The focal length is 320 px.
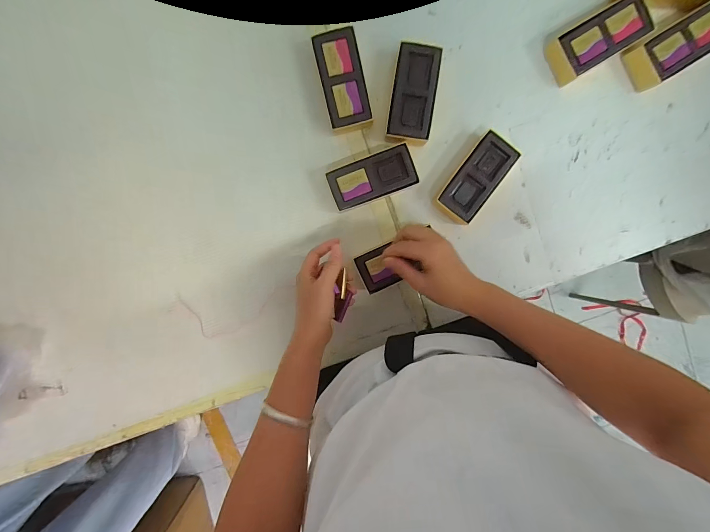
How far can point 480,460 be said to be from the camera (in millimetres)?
192

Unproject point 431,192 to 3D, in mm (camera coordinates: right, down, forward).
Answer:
(108, -104, 445)

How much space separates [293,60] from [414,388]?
1.393ft

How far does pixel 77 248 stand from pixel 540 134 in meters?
0.665

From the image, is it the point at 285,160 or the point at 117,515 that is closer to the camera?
the point at 285,160

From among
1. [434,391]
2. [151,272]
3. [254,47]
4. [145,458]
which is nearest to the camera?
[434,391]

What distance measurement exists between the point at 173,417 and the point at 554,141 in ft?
2.258

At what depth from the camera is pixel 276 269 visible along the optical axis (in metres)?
0.455

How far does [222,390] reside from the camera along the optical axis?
47.8 centimetres

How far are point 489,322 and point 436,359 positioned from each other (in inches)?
3.00

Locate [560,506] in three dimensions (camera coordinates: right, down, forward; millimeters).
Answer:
(104, 122, 160)

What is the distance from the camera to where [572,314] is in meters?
1.197

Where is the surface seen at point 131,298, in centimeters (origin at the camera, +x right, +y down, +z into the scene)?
(-32.8, 4.7, 46.5)

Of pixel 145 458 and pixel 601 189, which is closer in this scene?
pixel 601 189

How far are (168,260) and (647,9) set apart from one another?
70.0 centimetres

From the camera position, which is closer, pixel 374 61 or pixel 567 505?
pixel 567 505

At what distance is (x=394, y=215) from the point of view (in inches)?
17.69

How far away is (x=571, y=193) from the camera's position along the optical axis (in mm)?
448

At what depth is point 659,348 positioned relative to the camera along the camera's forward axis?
1.289 metres

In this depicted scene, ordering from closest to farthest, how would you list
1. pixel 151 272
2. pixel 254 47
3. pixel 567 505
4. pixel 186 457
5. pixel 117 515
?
1. pixel 567 505
2. pixel 254 47
3. pixel 151 272
4. pixel 117 515
5. pixel 186 457

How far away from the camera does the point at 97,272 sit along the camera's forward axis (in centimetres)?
45.4

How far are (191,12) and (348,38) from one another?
20.5 cm

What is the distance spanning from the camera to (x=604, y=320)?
1200 millimetres
